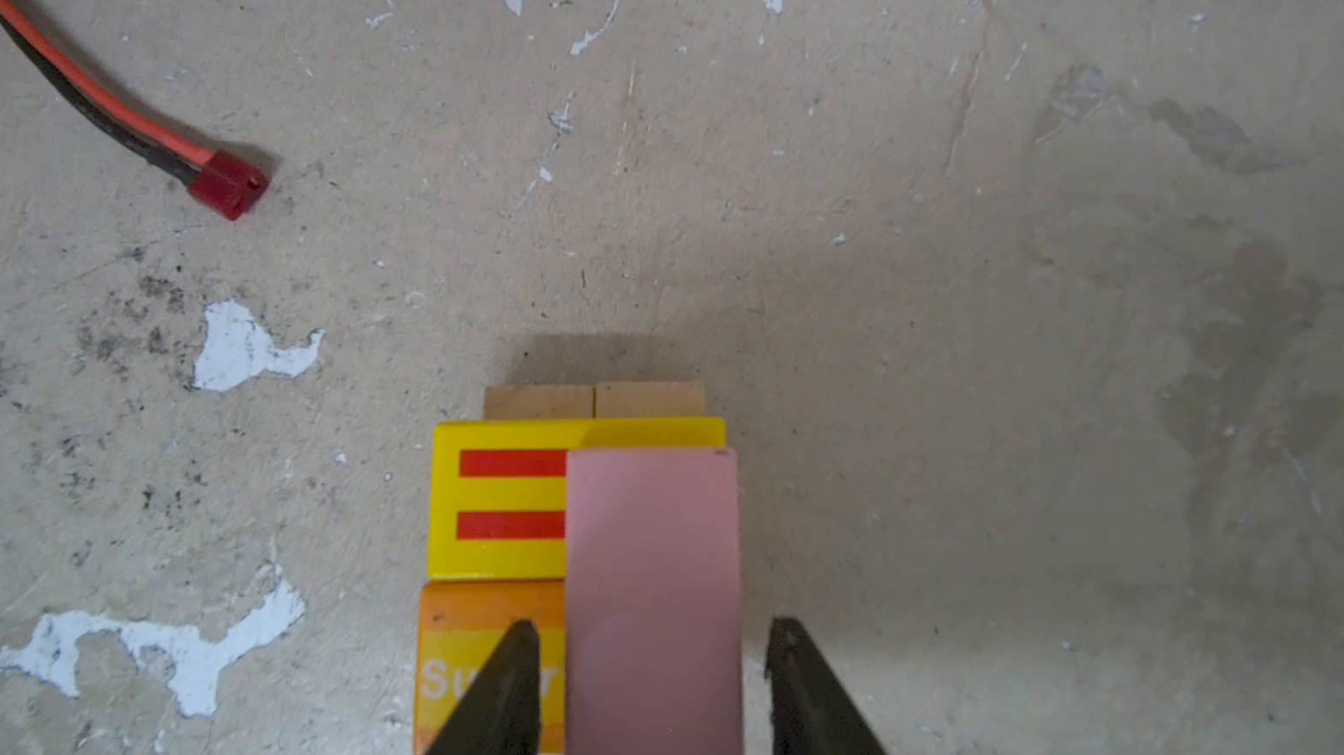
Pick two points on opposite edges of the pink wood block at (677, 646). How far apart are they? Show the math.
True span ≈ 2.8 cm
Edge pixels: (567, 646), (740, 646)
Span in the image = 740 - 567 = 173 px
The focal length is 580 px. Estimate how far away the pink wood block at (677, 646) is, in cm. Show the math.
Distance from the camera = focal length * true span / span in the image = 580 * 2.8 / 173 = 9.4 cm
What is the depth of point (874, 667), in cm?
13.7
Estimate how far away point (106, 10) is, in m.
0.16
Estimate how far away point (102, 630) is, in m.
0.13
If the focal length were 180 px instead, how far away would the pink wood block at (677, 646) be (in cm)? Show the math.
Distance from the camera = focal length * true span / span in the image = 180 * 2.8 / 173 = 2.9 cm
